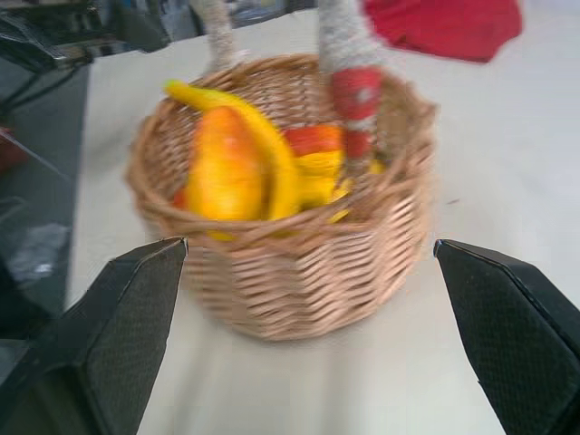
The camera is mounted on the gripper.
How far apart are pixel (195, 224) and pixel (346, 323) in real space, point to point? No need to be exact. Reply in plain English. Answer: The actual distance between pixel (195, 224) and pixel (346, 323) is close to 106 millimeters.
distance from camera to pixel (195, 224)? No need to be exact. Reply in plain English. Answer: Pixel (195, 224) is at a depth of 166 millimeters.
What's the distance from my viewpoint to pixel (498, 25)? No need to be exact. Reply in plain English. Answer: Measured from the camera, pixel (498, 25) is 510 millimeters away.
How far into the scene is pixel (368, 125), counting from the camera? No need to be exact. Reply in plain English. Answer: The camera sees pixel (368, 125) at a depth of 136 millimeters.
Please compute the straight-line distance between pixel (511, 349) and pixel (498, 25). No need to be exact. Reply in plain English. Answer: A string stretched from pixel (511, 349) to pixel (498, 25) would measure 595 millimeters.
Quick one: depth of pixel (511, 349)? No need to be exact. Reply in plain English. Answer: The camera is separated from pixel (511, 349) by 69 millimeters.
